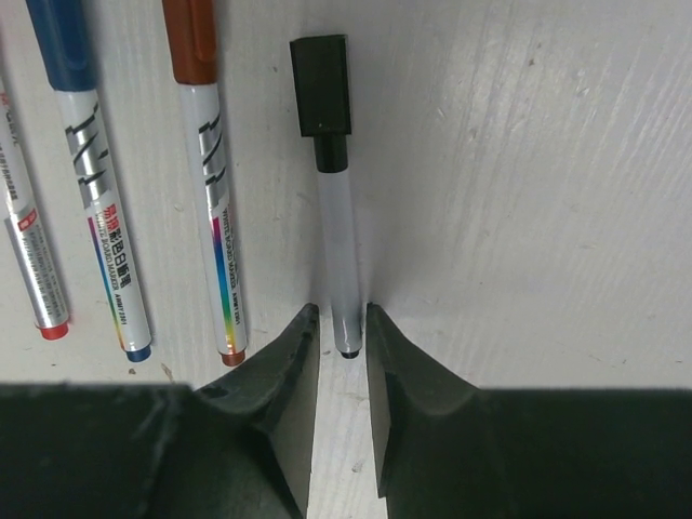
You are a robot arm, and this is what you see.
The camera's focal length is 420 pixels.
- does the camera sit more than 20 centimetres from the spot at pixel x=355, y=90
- No
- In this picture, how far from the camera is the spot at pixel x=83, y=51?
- 10.6 centimetres
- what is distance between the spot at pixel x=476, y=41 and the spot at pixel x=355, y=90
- 3.2 centimetres
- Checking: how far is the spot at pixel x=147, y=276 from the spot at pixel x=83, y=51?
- 7.4 centimetres
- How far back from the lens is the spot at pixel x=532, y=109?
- 11.1 centimetres
